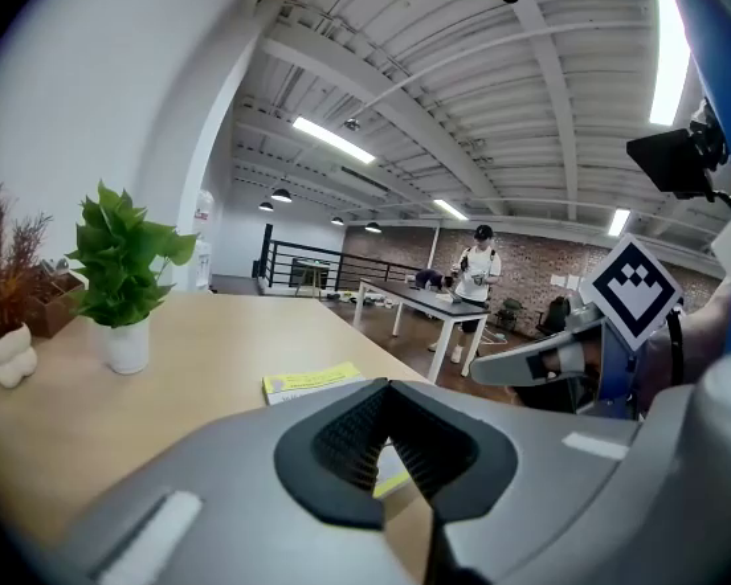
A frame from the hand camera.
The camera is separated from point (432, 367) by 4.8 ft.
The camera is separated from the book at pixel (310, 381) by 1.2 ft.
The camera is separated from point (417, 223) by 18.7 ft.
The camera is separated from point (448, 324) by 4.4 ft.
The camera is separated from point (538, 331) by 11.2 ft.
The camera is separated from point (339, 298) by 13.9 ft.
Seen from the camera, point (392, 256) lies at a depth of 19.7 ft.
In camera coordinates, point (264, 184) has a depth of 16.9 ft.
